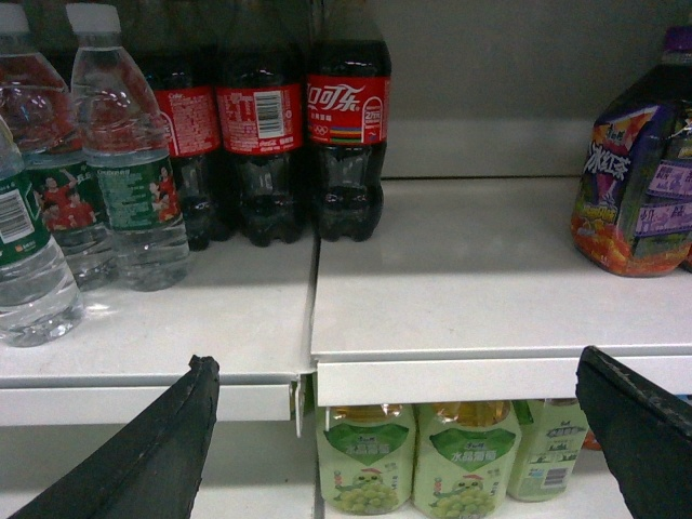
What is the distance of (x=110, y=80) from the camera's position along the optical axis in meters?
0.30

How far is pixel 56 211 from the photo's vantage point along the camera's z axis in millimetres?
337

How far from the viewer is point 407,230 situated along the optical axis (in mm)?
467

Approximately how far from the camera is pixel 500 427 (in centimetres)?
37.6

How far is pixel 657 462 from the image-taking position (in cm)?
7.6

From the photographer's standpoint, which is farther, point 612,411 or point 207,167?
point 207,167

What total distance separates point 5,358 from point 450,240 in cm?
38.8

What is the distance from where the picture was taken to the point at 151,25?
389 mm

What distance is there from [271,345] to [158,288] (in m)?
0.13

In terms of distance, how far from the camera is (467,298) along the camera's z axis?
0.36 meters

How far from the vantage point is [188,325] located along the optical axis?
34.2cm

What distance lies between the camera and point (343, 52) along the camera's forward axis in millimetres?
361

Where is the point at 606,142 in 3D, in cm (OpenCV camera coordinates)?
(21.4, -11.0, 36.6)

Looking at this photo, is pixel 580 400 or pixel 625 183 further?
pixel 625 183

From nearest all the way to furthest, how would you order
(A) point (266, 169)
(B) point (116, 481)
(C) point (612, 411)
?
(B) point (116, 481)
(C) point (612, 411)
(A) point (266, 169)

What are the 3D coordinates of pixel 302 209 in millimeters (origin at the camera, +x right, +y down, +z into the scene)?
(-55, -63, 444)

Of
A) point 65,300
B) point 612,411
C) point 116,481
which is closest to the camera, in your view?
point 116,481

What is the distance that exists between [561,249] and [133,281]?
0.41m

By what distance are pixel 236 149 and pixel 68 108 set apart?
0.13 metres

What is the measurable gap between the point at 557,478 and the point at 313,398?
0.29 m

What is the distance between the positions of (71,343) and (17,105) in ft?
0.58

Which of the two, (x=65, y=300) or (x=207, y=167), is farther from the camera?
(x=207, y=167)

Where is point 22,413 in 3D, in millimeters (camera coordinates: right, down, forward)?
(-229, 98, 294)
